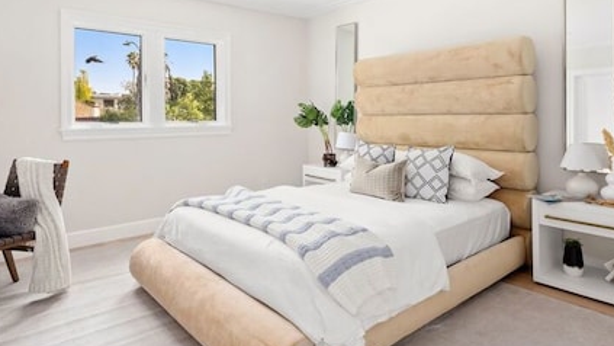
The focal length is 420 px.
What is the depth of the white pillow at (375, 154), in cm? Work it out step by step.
Edge pixels: (355, 151), (395, 156)
Physical size ≈ 34.4 cm
Size in the image = √((395 − 355)² + (156 − 151)²) = 40 px
Depth = focal length × physical size / size in the image = 420 × 34.4 / 40 = 361.2 cm
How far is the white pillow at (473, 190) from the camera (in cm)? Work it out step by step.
Edge pixels: (449, 183), (499, 188)
Physical size ≈ 38.6 cm
Size in the image = √((499 − 449)² + (188 − 183)²) = 50 px
Depth = focal length × physical size / size in the image = 420 × 38.6 / 50 = 324.2 cm
